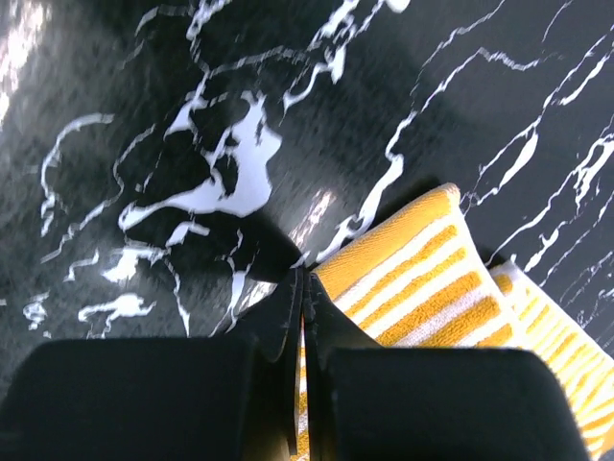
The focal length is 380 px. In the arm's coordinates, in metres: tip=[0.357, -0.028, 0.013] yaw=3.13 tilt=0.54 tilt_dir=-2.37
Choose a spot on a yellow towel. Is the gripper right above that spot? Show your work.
Yellow towel: at (582, 369)
Going straight down, the gripper lands at: (303, 282)
Gap right in the image ≈ -0.016 m (measured parallel to the ground, though from here the point appears right of the landing spot)
Gap up in the image ≈ 0.062 m (measured parallel to the ground, though from here the point appears below the landing spot)
Image right, in the arm's axes = (cos(yaw), sin(yaw)) = (cos(3.13), sin(3.13)) = (-1.000, 0.012)
Image up, in the arm's axes = (-sin(yaw), cos(yaw)) = (-0.012, -1.000)
Move = gap right × image right + gap up × image up = -0.016 × (-1.000, 0.012) + 0.062 × (-0.012, -1.000) = (0.015, -0.062) m
Goal = tip + move = (0.357, -0.028) + (0.015, -0.062) = (0.372, -0.090) m
Distance to move = √(0.015² + (-0.062)²) = 0.064 m
Lined up (within 0.02 m)? 0.064 ≥ 0.02, so no
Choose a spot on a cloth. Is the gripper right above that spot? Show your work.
Cloth: at (413, 282)
Going straight down, the gripper lands at: (303, 282)
Gap right in the image ≈ 0.049 m
Gap up in the image ≈ -0.008 m
Image right, in the arm's axes = (cos(yaw), sin(yaw)) = (cos(3.13), sin(3.13)) = (-1.000, 0.012)
Image up, in the arm's axes = (-sin(yaw), cos(yaw)) = (-0.012, -1.000)
Move = gap right × image right + gap up × image up = 0.049 × (-1.000, 0.012) + (-0.008) × (-0.012, -1.000) = (-0.049, 0.009) m
Goal = tip + move = (0.357, -0.028) + (-0.049, 0.009) = (0.308, -0.019) m
Distance to move = √((-0.049)² + 0.009²) = 0.050 m
Lined up (within 0.02 m)? 0.050 ≥ 0.02, so no
